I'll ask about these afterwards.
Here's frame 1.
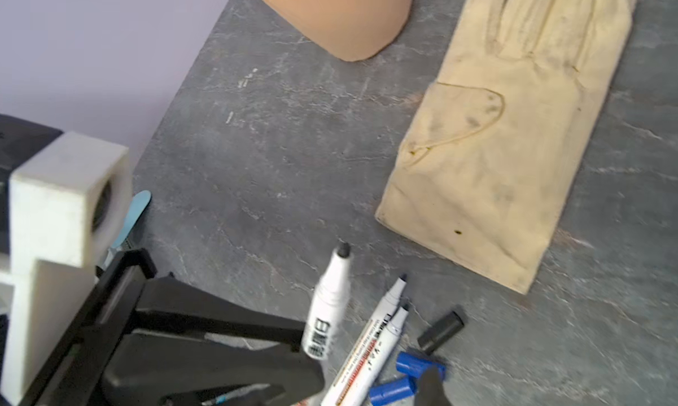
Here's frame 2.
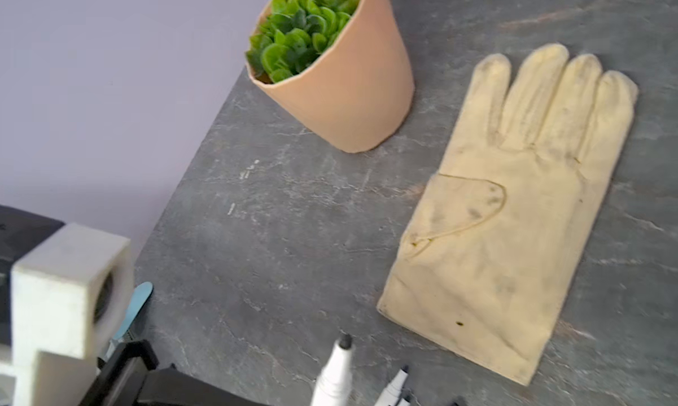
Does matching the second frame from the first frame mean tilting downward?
no
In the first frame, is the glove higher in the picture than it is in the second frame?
yes
